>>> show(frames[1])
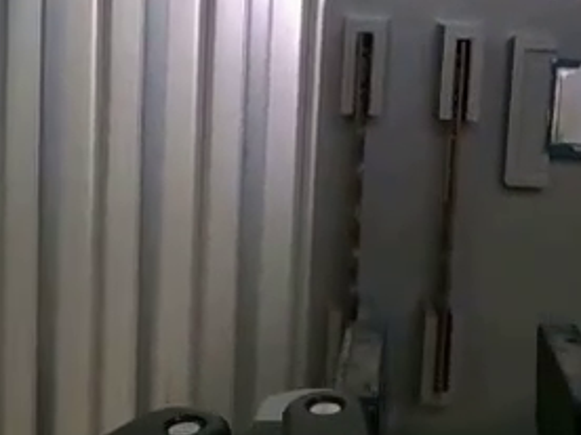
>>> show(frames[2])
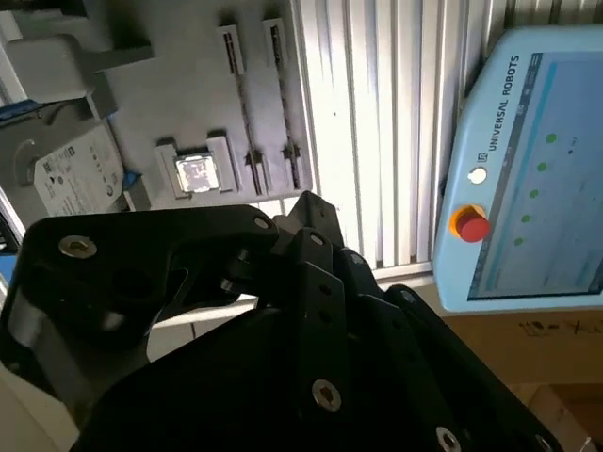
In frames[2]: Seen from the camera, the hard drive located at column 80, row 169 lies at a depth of 0.273 m.
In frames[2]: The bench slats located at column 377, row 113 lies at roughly 0.348 m from the camera.
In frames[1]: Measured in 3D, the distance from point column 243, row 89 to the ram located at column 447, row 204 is 0.092 m.
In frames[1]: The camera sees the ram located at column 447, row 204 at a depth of 0.321 m.
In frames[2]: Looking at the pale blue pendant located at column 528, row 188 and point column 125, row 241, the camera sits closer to point column 125, row 241.
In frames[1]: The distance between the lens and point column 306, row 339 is 0.347 m.
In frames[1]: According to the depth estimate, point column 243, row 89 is 0.331 m from the camera.
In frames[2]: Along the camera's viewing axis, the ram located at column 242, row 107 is 0.326 m out.
